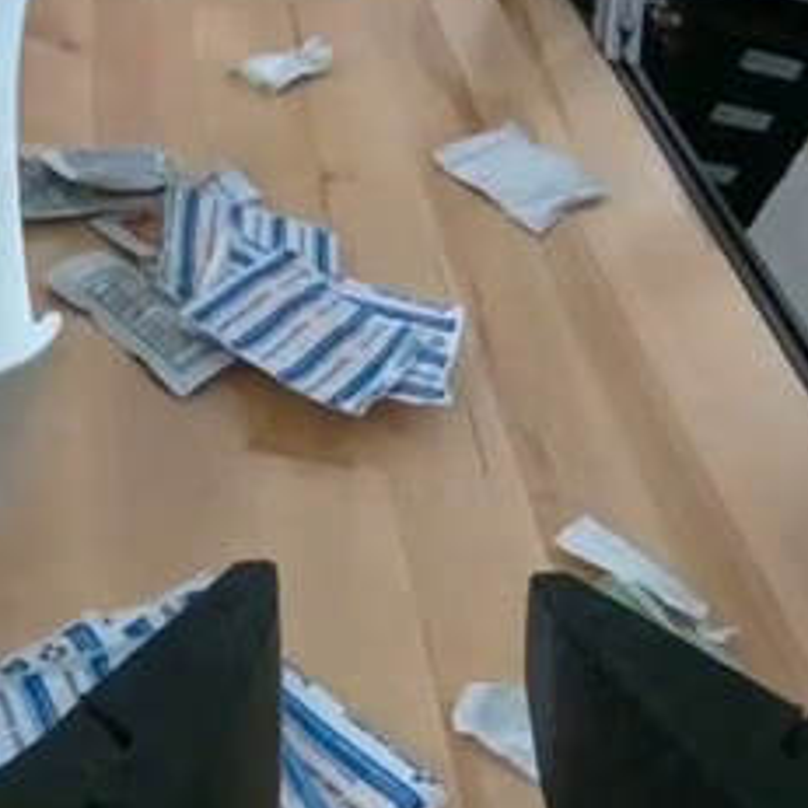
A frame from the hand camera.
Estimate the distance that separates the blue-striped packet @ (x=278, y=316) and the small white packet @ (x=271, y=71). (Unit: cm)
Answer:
Roughly 17.3 cm.
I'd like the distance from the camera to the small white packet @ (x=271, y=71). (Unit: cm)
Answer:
Close to 48.8 cm.
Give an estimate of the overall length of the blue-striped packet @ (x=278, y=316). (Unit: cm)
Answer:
Probably 6.4 cm.
